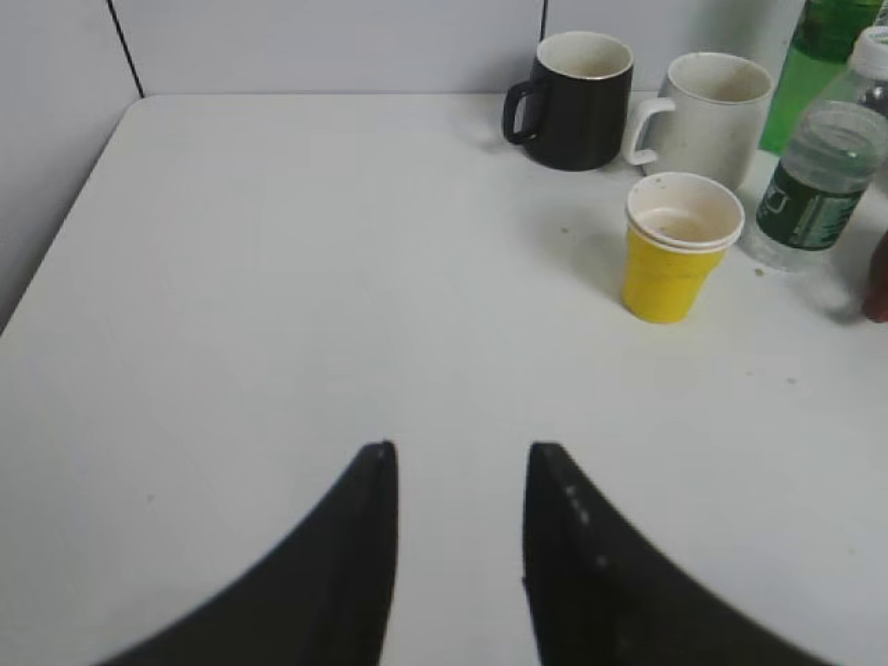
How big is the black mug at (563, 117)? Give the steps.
Real size ≈ 12.1 cm
Edge pixels: (556, 168), (576, 33)
Size in the image = sqrt((576 - 556)^2 + (168 - 33)^2) = 136 px
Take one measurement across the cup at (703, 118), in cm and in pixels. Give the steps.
Real size ≈ 9.2 cm
Edge pixels: (646, 101), (759, 135)
Size in the image = sqrt((759 - 646)^2 + (135 - 101)^2) = 118 px
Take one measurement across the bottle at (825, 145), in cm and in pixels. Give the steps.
Real size ≈ 5.6 cm
Edge pixels: (797, 128), (873, 174)
Size in the image = sqrt((873 - 797)^2 + (174 - 128)^2) = 89 px
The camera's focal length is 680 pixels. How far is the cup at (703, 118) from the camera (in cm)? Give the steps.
Distance = focal length * real size / size in the image = 680 * 9.2 / 118 = 53.0 cm
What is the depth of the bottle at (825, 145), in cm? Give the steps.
Distance = focal length * real size / size in the image = 680 * 5.6 / 89 = 42.8 cm
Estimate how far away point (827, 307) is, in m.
0.487
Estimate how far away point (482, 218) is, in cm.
55.1
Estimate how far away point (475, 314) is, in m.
0.475
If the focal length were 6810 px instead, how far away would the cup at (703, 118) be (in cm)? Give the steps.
Distance = focal length * real size / size in the image = 6810 * 9.2 / 118 = 530.9 cm
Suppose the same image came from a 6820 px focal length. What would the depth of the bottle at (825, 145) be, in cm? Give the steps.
Distance = focal length * real size / size in the image = 6820 * 5.6 / 89 = 429.1 cm
